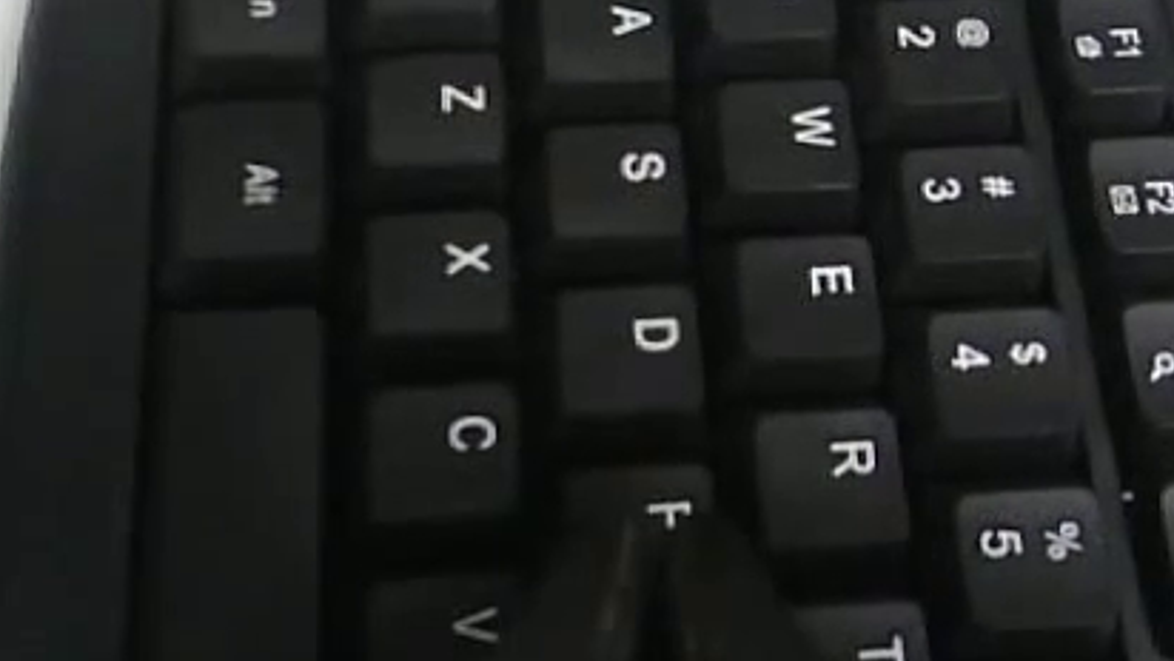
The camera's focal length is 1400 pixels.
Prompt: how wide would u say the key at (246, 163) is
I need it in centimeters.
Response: 1.6 centimeters or so.

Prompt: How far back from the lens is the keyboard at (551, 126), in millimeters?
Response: I'd estimate 152 millimeters.

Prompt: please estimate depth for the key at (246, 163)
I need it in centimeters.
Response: 14.8 centimeters or so.

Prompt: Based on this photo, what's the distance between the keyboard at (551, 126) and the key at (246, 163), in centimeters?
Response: Best guess: 3.2 centimeters.

